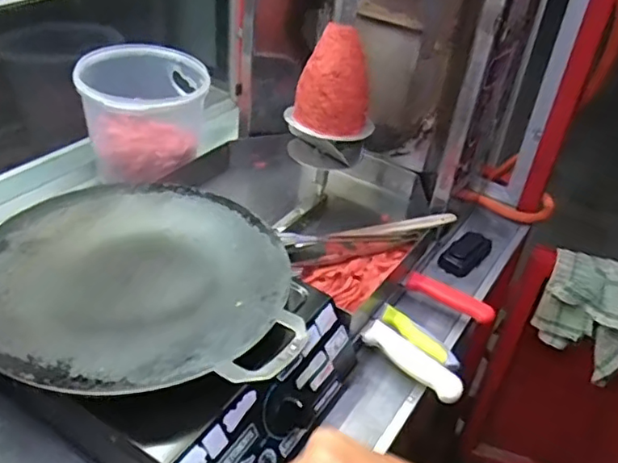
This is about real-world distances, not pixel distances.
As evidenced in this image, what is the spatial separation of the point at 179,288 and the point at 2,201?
1.467 ft

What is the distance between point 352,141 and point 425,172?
7.57 inches

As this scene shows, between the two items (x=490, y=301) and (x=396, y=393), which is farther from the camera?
(x=490, y=301)

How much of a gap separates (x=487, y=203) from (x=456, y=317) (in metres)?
0.311

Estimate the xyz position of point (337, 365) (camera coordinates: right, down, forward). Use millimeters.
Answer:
(33, 157, 695)

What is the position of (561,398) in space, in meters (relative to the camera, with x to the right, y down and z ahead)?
(0.520, 0.346, 1.222)

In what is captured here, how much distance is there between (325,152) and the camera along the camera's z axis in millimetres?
912

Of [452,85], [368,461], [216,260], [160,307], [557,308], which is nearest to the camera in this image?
[368,461]

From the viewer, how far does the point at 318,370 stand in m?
0.672

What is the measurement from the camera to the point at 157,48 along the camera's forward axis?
1.023 metres

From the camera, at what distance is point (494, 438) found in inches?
53.20

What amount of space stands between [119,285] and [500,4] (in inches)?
22.14

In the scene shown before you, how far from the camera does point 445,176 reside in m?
0.891

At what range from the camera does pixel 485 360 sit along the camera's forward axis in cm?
133.6

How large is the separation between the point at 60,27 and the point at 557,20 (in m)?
0.861

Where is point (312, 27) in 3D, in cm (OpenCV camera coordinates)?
(0.5, -33.2, 96.3)

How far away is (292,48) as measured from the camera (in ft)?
3.242

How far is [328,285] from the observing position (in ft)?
2.630

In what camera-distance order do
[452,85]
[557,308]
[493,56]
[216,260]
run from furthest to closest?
[557,308] → [452,85] → [493,56] → [216,260]

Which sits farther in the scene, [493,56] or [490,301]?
[490,301]

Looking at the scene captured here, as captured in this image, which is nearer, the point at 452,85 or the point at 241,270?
the point at 241,270

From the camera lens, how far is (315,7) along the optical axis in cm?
96.0

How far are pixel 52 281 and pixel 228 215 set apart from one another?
0.220m
